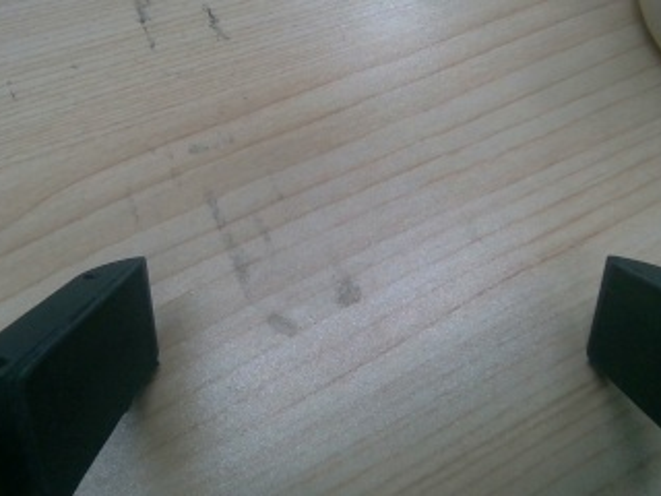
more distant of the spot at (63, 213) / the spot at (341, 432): the spot at (63, 213)
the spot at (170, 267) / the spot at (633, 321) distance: 97mm
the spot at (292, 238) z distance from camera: 112mm
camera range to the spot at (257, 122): 127mm
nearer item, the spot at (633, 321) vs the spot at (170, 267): the spot at (633, 321)
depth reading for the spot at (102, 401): 68mm
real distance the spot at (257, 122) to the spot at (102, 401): 85mm
